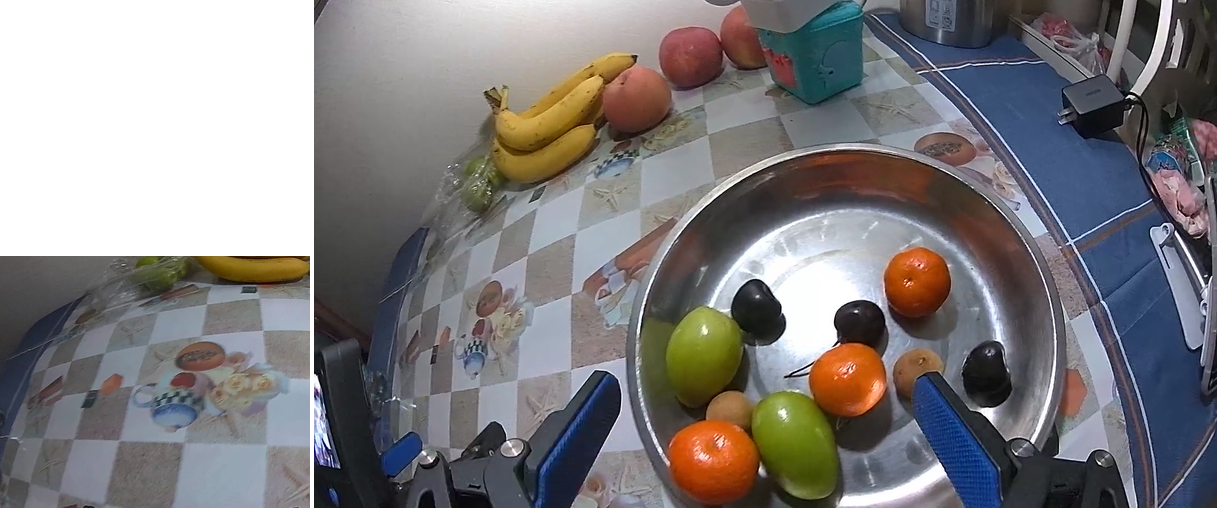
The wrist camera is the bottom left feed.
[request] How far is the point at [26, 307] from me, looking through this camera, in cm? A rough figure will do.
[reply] The camera is 60cm from the point at [26, 307].
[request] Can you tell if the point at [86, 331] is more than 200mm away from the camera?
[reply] yes
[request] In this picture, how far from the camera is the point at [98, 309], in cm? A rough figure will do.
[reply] Maybe 43cm.
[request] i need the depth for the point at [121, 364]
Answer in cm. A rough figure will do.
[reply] Approximately 27cm.
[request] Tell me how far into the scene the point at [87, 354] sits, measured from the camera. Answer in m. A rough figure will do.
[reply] 0.33m from the camera.
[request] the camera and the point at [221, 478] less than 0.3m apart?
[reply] yes
